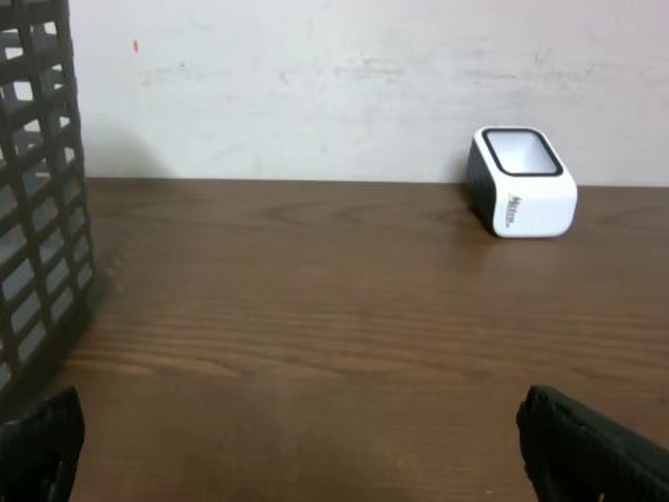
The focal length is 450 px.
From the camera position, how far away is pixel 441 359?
343mm

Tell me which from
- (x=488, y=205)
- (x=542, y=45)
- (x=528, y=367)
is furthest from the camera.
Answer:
(x=542, y=45)

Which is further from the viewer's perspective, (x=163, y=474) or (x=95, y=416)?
(x=95, y=416)

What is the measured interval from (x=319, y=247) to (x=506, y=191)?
0.640 feet

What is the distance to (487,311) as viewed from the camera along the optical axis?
1.302 feet

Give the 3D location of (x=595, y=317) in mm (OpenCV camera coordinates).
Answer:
(221, 56, 402)

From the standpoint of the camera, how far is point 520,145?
517 millimetres

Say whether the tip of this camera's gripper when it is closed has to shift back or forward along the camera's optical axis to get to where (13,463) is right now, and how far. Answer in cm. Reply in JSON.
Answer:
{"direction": "back", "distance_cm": 2.3}

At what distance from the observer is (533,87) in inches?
22.15

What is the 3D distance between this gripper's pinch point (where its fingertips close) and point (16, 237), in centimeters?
21.8

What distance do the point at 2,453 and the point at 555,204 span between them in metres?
0.505

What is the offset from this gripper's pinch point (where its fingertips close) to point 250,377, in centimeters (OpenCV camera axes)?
(-5.0, 5.4, 21.6)

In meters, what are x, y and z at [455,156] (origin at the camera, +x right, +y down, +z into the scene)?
(0.155, -0.122, 0.603)

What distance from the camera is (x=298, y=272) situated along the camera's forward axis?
0.424m

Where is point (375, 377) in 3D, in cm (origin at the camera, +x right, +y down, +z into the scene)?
(2.8, 8.9, 32.2)

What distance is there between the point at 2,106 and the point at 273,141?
15.24 inches

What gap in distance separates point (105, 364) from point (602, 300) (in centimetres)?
42.0

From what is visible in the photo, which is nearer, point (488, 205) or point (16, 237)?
point (16, 237)

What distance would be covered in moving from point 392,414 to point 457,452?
0.144 feet

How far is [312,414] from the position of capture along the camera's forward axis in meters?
0.290

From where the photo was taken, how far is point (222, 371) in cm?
31.3

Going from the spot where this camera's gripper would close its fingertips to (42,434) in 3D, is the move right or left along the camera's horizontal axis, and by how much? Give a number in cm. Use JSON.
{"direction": "left", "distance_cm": 4.5}

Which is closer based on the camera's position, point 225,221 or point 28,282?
point 28,282

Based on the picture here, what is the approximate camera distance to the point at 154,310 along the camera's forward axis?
36.2 centimetres

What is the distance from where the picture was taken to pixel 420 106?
0.564 metres

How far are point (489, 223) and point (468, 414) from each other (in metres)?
0.253

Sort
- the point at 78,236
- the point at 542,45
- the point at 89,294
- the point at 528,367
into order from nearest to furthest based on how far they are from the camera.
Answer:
the point at 78,236
the point at 528,367
the point at 89,294
the point at 542,45
